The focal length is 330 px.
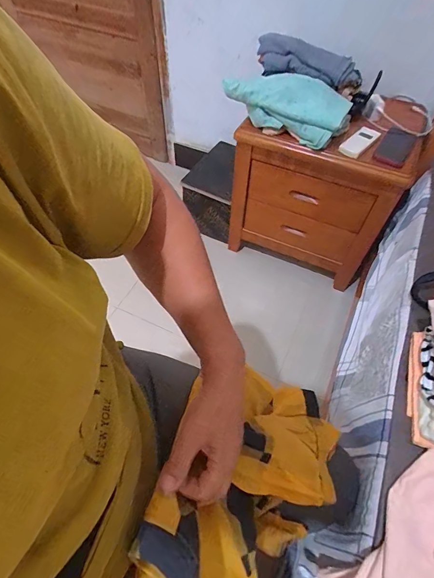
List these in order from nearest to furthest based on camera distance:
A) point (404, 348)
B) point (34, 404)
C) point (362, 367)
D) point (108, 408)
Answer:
point (34, 404)
point (108, 408)
point (404, 348)
point (362, 367)

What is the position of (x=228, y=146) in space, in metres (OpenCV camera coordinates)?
(0.050, -0.614, 1.415)

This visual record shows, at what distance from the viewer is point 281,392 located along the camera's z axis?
0.499 m

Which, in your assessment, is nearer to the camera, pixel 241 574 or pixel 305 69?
pixel 241 574

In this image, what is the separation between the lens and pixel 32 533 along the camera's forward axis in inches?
6.51

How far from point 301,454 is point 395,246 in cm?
65.4

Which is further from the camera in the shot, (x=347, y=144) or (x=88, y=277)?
(x=347, y=144)

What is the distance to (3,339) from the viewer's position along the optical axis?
0.157m

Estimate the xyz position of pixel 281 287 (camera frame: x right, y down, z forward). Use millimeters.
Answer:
(250, -8, 1268)

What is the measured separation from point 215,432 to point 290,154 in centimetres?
82.5

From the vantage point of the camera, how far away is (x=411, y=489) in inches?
16.67

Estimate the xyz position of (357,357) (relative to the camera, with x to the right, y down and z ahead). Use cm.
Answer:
(31.2, 15.2, 73.2)

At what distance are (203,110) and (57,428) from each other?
150.2cm

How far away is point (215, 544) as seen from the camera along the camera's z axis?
329 millimetres

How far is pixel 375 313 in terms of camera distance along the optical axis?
29.64 inches

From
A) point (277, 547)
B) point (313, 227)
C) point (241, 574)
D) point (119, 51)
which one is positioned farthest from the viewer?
point (119, 51)

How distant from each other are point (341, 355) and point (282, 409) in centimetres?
37.5

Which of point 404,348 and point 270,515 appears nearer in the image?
point 270,515

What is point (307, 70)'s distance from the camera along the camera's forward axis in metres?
0.921

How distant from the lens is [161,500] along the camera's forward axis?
11.47 inches

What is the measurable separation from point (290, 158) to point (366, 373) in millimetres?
606

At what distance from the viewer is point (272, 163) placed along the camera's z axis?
96.0cm

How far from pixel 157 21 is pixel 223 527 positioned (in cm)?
157.8
